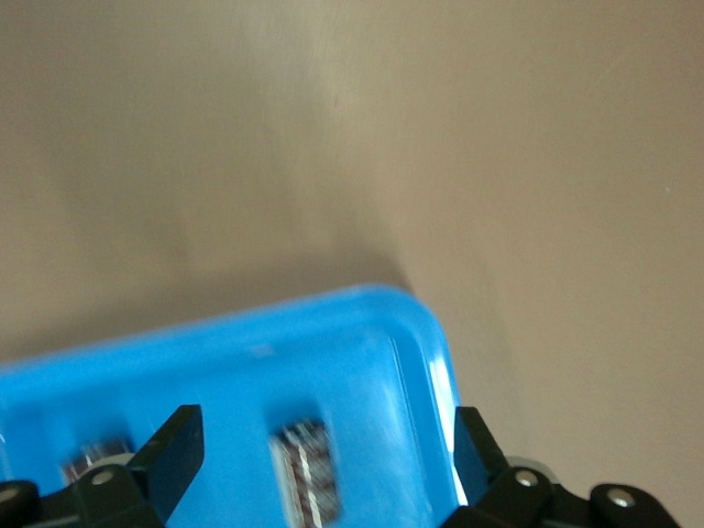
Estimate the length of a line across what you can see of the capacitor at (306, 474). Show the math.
True size ≈ 3.1 cm
Endpoints: (277, 480), (333, 469)
Size in pixels = √((333 - 277)² + (480 - 469)²) = 57 px
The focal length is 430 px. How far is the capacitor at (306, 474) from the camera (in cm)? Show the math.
Depth = focal length · true size / size in pixels = 430 · 3.1 / 57 = 23.4 cm
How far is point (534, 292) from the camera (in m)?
0.240
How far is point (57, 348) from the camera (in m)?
0.227
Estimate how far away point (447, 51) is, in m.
0.234
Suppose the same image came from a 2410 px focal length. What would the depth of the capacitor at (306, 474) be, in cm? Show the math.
Depth = focal length · true size / size in pixels = 2410 · 3.1 / 57 = 131.1 cm
